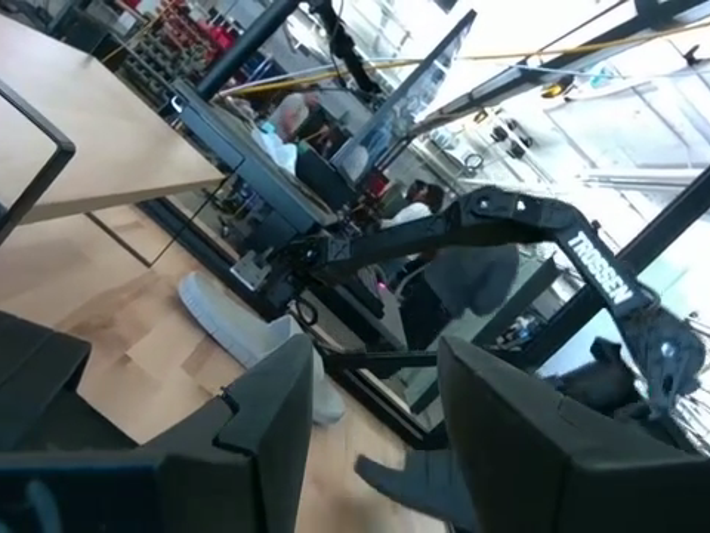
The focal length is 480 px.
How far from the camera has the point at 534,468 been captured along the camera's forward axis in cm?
6.6

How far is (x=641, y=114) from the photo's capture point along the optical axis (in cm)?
338.2

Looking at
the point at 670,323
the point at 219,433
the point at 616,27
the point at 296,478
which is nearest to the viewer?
the point at 219,433

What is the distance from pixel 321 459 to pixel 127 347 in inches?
9.16

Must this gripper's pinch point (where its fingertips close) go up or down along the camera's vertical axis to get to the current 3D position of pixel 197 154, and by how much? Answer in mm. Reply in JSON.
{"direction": "up", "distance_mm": 147}

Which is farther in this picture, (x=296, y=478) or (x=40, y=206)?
(x=40, y=206)

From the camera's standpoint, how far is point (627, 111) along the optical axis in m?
3.457

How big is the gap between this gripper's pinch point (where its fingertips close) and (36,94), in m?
0.309

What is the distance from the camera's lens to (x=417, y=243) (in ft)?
2.098

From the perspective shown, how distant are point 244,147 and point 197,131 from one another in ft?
0.346

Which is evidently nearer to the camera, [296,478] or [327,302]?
[296,478]

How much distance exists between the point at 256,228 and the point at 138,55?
2.959m

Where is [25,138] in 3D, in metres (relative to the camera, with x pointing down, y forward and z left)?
(-0.060, 0.215, 0.154)

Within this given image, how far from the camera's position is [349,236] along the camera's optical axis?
71.9 cm

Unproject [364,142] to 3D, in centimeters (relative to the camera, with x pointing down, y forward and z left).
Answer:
(-32.0, 124.6, -2.3)

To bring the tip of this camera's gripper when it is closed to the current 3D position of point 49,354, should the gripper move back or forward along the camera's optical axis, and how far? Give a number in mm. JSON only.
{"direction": "forward", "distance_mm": 143}

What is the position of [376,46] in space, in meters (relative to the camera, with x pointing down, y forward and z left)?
(-1.838, 4.021, -0.174)

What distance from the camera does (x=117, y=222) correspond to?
60.7 cm

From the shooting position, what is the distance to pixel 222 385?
0.505 metres

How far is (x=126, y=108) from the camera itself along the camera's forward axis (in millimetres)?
455

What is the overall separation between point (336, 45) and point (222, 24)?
234.6 cm

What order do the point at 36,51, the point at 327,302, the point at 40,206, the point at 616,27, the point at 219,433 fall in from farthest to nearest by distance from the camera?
1. the point at 616,27
2. the point at 327,302
3. the point at 36,51
4. the point at 40,206
5. the point at 219,433

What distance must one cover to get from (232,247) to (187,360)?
1.178 feet

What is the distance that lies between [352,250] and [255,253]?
9.85 inches

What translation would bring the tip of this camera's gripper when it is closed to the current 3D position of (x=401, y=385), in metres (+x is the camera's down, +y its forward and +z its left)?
(0.188, 0.728, -0.075)

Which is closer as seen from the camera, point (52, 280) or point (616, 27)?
point (52, 280)

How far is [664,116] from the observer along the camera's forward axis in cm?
329.7
